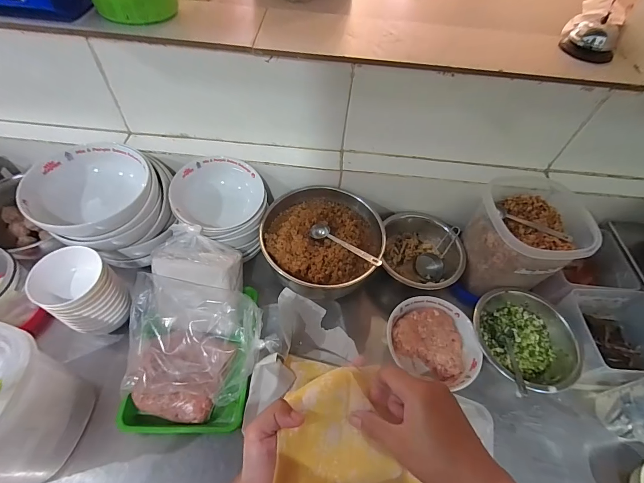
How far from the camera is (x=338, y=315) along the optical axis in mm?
592

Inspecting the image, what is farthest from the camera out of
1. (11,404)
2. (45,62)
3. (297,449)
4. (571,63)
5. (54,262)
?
(45,62)

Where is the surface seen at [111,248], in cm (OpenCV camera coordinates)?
(-33.2, 1.1, 51.7)

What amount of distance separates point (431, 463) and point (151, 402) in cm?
38.4

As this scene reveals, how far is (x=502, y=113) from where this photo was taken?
588 millimetres

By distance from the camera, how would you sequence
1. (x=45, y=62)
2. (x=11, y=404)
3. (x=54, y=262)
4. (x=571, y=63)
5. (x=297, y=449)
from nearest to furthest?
(x=297, y=449) → (x=11, y=404) → (x=54, y=262) → (x=571, y=63) → (x=45, y=62)

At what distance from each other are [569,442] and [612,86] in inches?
21.49

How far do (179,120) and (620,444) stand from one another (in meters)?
0.902

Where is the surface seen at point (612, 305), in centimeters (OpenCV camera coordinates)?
(51.6, 11.3, 58.0)

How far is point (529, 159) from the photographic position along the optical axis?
2.052 ft

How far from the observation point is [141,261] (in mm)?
578

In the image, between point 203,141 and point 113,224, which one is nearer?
point 113,224

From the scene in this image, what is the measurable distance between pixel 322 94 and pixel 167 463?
1.955 ft

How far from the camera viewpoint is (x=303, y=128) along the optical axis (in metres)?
0.592

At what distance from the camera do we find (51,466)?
0.418 metres

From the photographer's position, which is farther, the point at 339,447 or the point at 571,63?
the point at 571,63

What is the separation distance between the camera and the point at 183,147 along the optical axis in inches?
24.21

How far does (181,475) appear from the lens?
0.447 metres

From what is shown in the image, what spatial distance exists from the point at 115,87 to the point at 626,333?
0.983 meters

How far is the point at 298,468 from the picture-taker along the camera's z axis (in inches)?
11.46

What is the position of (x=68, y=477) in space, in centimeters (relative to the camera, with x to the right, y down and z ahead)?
(-34.1, 31.7, 44.0)

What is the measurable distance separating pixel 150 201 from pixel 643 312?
84.1cm

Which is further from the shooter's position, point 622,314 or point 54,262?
point 622,314
